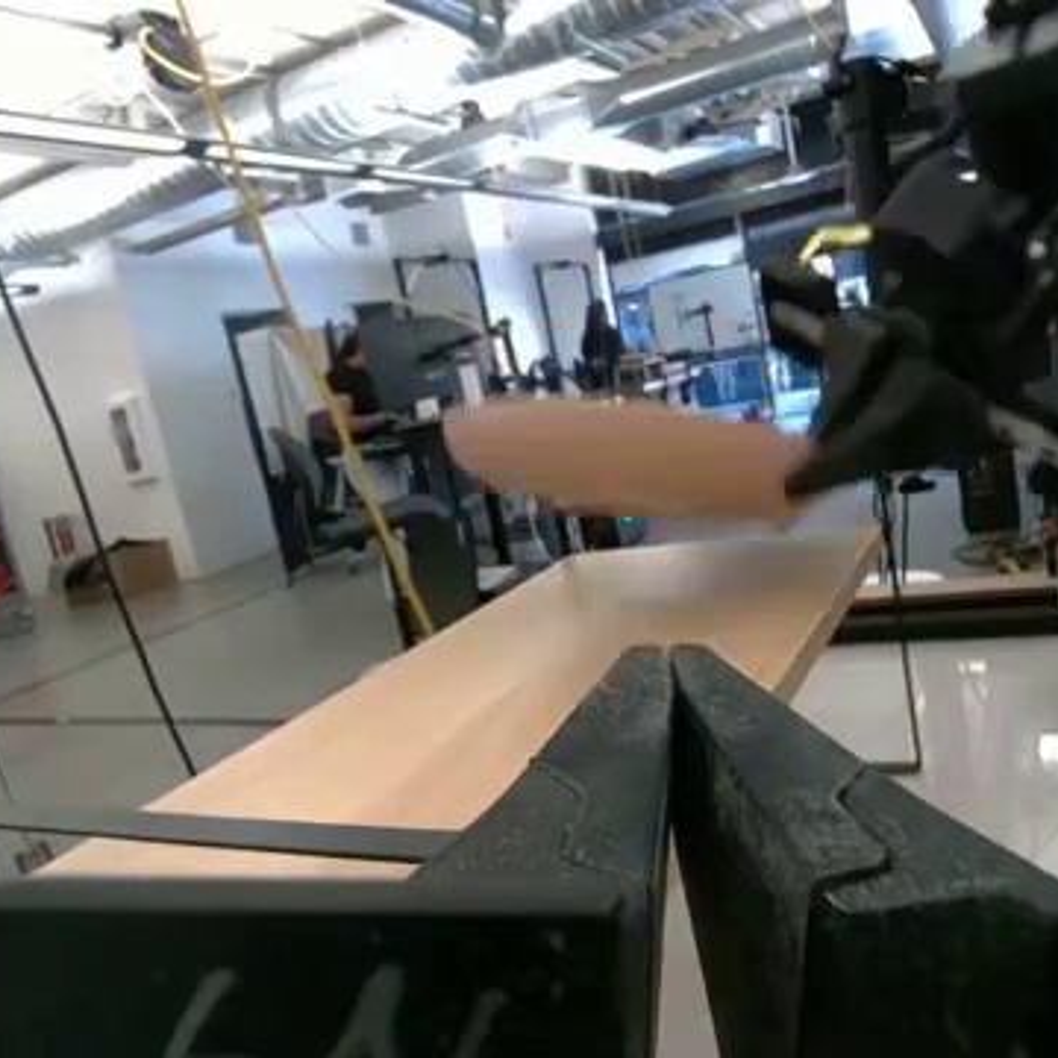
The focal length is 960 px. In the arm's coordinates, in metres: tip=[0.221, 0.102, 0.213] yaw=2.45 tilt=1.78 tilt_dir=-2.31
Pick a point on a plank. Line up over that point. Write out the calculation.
Plank: at (486, 692)
Where the gripper would land: below the picture
Error right in the picture ~ -0.064 m
Error up in the picture ~ 0.253 m
Picture right, in the arm's axes = (cos(yaw), sin(yaw)) = (cos(2.45), sin(2.45)) = (-0.770, 0.638)
Picture up, in the arm's axes = (-sin(yaw), cos(yaw)) = (-0.638, -0.770)
Move = error right * picture right + error up * picture up = -0.064 * (-0.770, 0.638) + 0.253 * (-0.638, -0.770) = (-0.112, -0.236) m
Target = tip + move = (0.221, 0.102) + (-0.112, -0.236) = (0.109, -0.134) m
Distance to move = sqrt((-0.112)**2 + (-0.236)**2) = 0.261 m
Lined up already (within 0.02 m)? 0.261 >= 0.02, so no
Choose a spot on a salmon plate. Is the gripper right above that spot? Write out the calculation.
Salmon plate: at (618, 456)
Where the gripper would land: below the picture
Error right in the picture ~ 0.007 m
Error up in the picture ~ 0.283 m
Picture right, in the arm's axes = (cos(yaw), sin(yaw)) = (cos(2.45), sin(2.45)) = (-0.770, 0.638)
Picture up, in the arm's axes = (-sin(yaw), cos(yaw)) = (-0.638, -0.770)
Move = error right * picture right + error up * picture up = 0.007 * (-0.770, 0.638) + 0.283 * (-0.638, -0.770) = (-0.186, -0.213) m
Target = tip + move = (0.221, 0.102) + (-0.186, -0.213) = (0.035, -0.111) m
Distance to move = sqrt((-0.186)**2 + (-0.213)**2) = 0.283 m
Lined up (within 0.02 m)? 0.283 >= 0.02, so no
